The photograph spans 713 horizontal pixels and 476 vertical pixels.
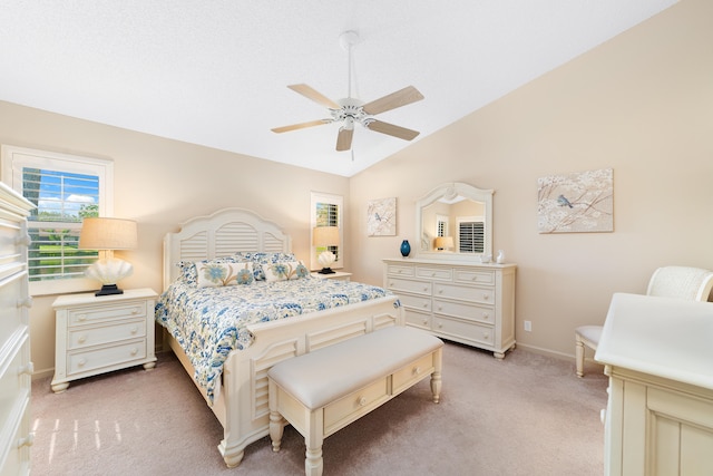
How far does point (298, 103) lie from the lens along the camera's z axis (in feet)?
9.96

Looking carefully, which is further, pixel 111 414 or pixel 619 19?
pixel 619 19

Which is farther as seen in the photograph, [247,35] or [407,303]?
[407,303]

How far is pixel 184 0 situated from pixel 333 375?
254 cm

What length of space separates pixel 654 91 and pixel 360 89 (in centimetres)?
265

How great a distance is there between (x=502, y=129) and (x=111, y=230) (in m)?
4.26

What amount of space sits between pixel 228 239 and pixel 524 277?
3.63 metres

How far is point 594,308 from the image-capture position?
9.54ft

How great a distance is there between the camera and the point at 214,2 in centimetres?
192

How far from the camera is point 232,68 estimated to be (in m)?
2.48

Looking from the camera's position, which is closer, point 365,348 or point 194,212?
point 365,348

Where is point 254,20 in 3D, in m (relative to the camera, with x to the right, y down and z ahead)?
(-0.73, -1.56, 2.09)

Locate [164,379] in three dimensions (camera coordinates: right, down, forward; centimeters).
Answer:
(-176, 130, 266)

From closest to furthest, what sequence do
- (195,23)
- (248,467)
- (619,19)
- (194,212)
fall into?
(248,467) → (195,23) → (619,19) → (194,212)

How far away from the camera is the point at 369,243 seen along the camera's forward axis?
4.98m

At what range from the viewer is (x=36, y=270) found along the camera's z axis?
2.66 meters

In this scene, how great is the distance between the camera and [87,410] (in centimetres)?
217

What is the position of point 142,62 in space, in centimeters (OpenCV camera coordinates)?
(-169, -138, 229)

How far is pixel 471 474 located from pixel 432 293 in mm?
2169

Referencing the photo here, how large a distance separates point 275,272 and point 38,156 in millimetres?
2404

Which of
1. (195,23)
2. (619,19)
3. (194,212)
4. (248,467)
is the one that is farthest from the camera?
(194,212)

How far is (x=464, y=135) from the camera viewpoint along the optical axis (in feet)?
12.4

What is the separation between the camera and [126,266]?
9.36 feet
